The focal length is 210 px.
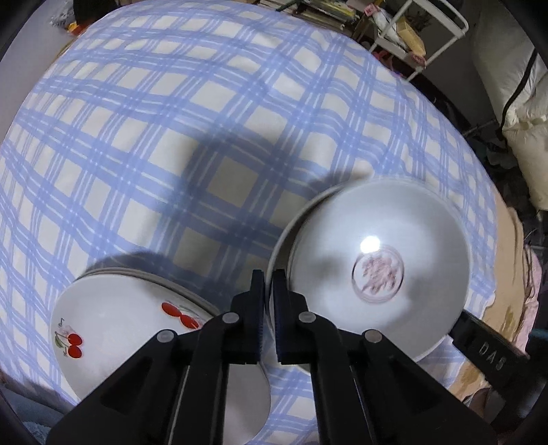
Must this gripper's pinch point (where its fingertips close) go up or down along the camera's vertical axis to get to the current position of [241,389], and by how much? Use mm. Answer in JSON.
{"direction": "down", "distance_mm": 89}

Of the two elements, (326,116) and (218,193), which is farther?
(326,116)

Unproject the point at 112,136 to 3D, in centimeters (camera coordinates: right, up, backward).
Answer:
(-13.5, 7.4, -13.0)

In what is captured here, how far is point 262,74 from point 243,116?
0.057 m

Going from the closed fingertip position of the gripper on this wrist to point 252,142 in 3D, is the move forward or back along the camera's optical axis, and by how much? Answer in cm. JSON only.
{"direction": "forward", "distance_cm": 2.2}

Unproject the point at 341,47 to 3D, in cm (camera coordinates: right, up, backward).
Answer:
(9.2, 22.9, -19.3)

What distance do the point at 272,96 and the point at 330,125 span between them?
0.057m

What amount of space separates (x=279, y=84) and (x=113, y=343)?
27.1cm

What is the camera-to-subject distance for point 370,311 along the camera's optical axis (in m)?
0.132

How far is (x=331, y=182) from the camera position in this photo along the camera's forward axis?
0.159 metres

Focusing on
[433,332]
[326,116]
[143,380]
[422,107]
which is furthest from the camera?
[422,107]

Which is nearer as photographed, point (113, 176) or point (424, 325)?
point (424, 325)

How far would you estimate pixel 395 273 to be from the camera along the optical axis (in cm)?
13.2

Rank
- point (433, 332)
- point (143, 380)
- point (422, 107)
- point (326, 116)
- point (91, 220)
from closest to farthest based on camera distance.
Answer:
point (143, 380)
point (433, 332)
point (91, 220)
point (326, 116)
point (422, 107)

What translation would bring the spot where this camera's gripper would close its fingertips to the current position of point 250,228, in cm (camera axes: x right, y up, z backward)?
(-1.4, 3.1, -1.5)

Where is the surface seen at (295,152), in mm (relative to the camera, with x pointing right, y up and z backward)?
(19, 55, -159)

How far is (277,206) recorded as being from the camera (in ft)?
0.493

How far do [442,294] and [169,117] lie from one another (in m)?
0.243

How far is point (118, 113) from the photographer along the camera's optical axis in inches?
5.20

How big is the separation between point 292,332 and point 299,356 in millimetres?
11

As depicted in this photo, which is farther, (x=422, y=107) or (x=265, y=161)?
(x=422, y=107)

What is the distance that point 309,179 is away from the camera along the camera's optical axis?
0.155 meters

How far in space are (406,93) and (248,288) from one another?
300 mm

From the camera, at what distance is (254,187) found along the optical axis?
14.9 centimetres

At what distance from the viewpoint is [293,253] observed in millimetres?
111

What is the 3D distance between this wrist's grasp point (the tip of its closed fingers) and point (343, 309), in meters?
0.056

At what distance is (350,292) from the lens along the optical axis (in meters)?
0.135
